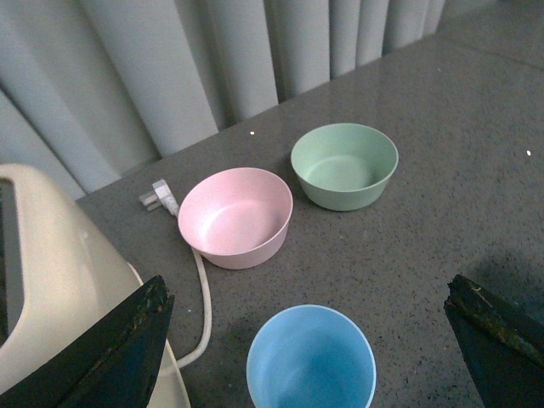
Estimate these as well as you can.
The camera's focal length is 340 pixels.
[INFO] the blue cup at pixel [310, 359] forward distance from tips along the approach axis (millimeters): 96
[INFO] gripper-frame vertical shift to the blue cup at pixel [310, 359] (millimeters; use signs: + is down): 168
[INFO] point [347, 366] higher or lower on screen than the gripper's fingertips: lower
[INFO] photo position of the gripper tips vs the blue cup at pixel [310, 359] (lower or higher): higher
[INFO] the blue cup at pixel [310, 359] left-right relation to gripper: right
